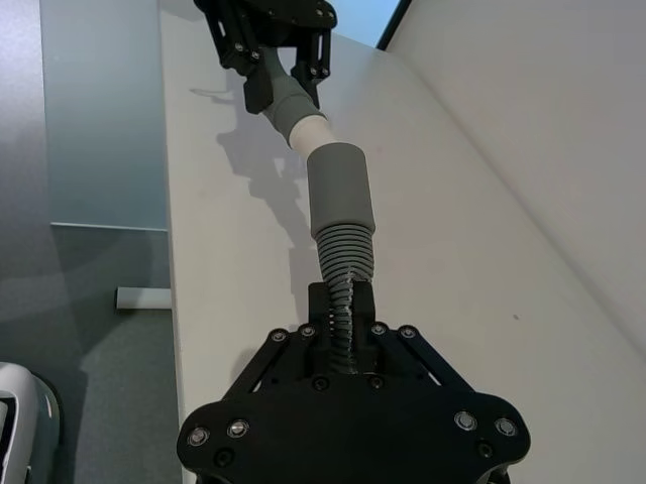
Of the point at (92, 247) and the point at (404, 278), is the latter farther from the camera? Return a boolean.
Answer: false
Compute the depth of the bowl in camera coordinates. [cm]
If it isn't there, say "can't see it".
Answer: can't see it
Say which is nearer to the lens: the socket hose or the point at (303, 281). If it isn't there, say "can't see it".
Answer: The socket hose is closer.
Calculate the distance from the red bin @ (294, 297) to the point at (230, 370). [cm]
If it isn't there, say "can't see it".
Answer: can't see it
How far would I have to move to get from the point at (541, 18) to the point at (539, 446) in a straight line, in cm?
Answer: Looks like 58.1 cm.
